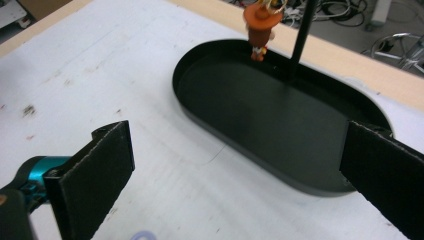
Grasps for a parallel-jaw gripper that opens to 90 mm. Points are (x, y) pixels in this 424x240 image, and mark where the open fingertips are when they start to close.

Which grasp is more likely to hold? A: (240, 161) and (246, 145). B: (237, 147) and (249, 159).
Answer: A

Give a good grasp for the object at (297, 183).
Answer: [[240, 163], [250, 145]]

